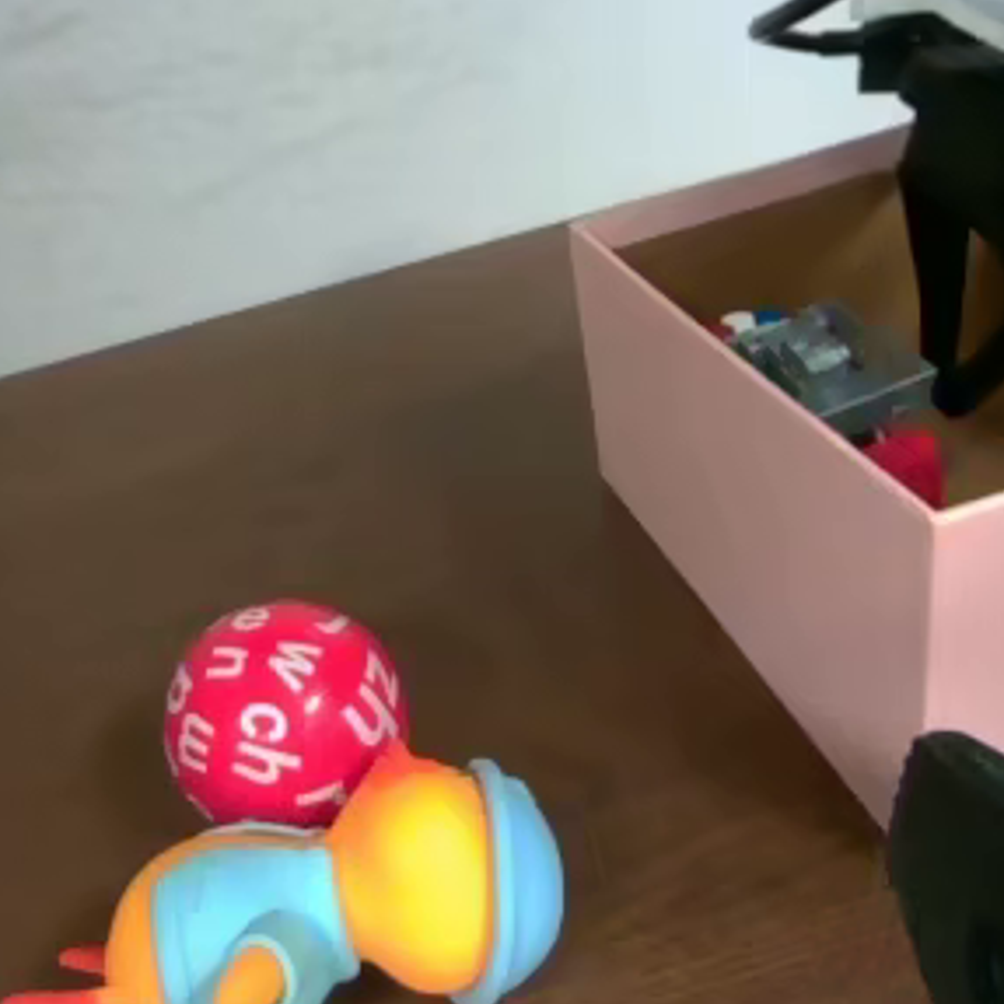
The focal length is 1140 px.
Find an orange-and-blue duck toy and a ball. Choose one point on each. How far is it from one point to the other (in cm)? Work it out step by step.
Orange-and-blue duck toy: pixel (418, 890), depth ≈ 24.5 cm
Ball: pixel (285, 708), depth ≈ 28.8 cm
Difference in the image plane ≈ 4.2 cm
Depth difference = 28.8 - 24.5 = 4.3 cm
Distance = √(difference in the image plane² + depth difference²) = √(4.2² + 4.3²) = 6.0 cm
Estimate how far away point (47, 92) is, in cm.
57.4
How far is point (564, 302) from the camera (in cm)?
56.1
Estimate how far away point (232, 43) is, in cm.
57.9
